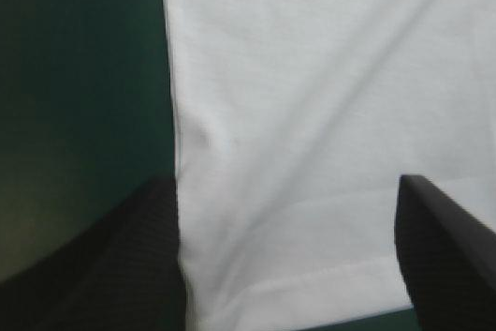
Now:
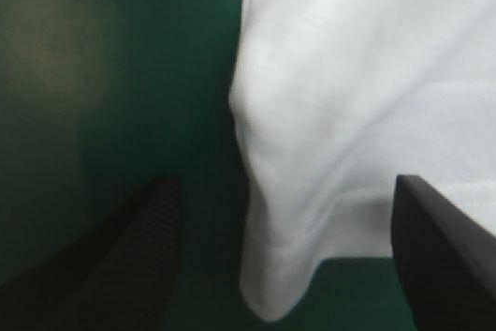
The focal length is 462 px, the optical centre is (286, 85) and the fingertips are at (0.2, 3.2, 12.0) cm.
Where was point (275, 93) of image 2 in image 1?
[195, 220]
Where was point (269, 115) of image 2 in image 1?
[192, 233]
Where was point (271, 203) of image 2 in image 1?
[196, 288]
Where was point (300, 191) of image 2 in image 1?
[212, 277]
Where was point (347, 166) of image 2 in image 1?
[242, 259]
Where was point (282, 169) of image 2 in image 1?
[200, 264]
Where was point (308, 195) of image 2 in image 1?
[218, 280]
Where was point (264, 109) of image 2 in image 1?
[189, 230]
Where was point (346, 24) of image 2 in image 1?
[234, 173]
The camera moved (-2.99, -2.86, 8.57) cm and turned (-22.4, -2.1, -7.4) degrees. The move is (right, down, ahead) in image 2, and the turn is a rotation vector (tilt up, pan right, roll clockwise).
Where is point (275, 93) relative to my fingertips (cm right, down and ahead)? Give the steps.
In image 1: (195, 220)
Lens distortion: small
Corrected for the turn = (195, 220) rotated by (22.4, 2.1, 7.4) degrees = (211, 24)
Parallax in y = 24 - 93 = -69 px
Pixels from centre = 24 - 85 = -61 px
Depth = (focal length * move down - pixels from centre * move ahead) / parallax = (462 * (-2.86) - (-61) * 8.57) / (-69) = (-1321.32 - (-522.77)) / (-69) = -798.55 / (-69) = 11.6 cm
Right of the camera = (x - centre x) * depth / focal length = (275 - 286) * 11.6 / 462 = -0.3 cm
Down from the camera = (y - centre y) * depth / focal length = (93 - 85) * 11.6 / 462 = 0.2 cm
Offset = (right, down, depth) - fingertips = (-0.3, 0.2, 11.6) - (0.2, 3.2, 12.0) = (-0.5, -3.0, -0.4) cm
Between the fingers? no
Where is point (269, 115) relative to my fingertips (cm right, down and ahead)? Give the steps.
In image 1: (192, 233)
Lens distortion: small
Corrected for the turn = (192, 233) rotated by (22.4, 2.1, 7.4) degrees = (207, 36)
Parallax in y = 36 - 115 = -79 px
Pixels from centre = 36 - 85 = -49 px
Depth = (focal length * move down - pixels from centre * move ahead) / parallax = (462 * (-2.86) - (-49) * 8.57) / (-79) = (-1321.32 - (-419.93)) / (-79) = -901.39 / (-79) = 11.4 cm
Right of the camera = (x - centre x) * depth / focal length = (269 - 286) * 11.4 / 462 = -0.4 cm
Down from the camera = (y - centre y) * depth / focal length = (115 - 85) * 11.4 / 462 = 0.7 cm
Offset = (right, down, depth) - fingertips = (-0.4, 0.7, 11.4) - (0.2, 3.2, 12.0) = (-0.6, -2.5, -0.6) cm
Between the fingers? no
